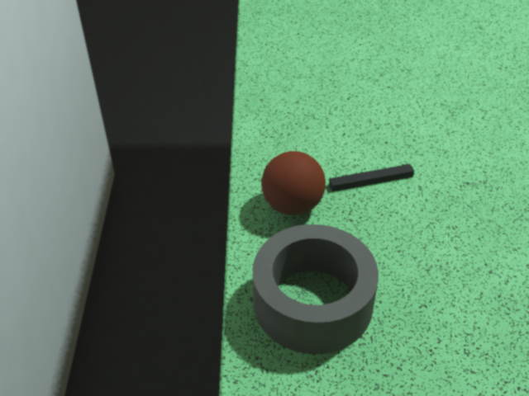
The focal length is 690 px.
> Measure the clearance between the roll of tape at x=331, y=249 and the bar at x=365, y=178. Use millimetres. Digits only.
95
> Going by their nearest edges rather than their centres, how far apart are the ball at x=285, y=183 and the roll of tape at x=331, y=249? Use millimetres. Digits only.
40
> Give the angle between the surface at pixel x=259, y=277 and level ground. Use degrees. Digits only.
0
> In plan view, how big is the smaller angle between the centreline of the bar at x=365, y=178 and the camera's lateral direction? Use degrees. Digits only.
14
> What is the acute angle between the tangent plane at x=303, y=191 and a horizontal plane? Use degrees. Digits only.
64
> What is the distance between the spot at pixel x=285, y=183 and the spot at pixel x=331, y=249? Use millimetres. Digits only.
84
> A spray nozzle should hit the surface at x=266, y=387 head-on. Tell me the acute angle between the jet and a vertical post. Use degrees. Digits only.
0
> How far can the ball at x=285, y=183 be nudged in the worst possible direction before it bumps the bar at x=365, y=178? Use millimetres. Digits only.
21
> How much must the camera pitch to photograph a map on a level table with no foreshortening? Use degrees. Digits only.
45
